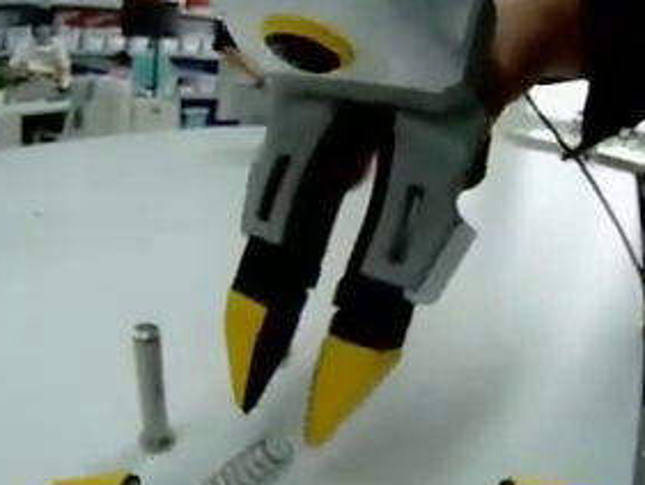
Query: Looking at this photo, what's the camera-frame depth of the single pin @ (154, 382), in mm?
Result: 182mm.
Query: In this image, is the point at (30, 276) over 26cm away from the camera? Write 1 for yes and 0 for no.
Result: 1
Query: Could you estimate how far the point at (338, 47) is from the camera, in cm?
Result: 12.2cm.
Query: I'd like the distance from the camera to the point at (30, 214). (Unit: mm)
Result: 502mm.
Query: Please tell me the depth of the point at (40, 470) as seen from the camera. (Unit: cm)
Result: 16.5cm.
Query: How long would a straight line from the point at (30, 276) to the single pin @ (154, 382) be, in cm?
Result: 23.8cm.
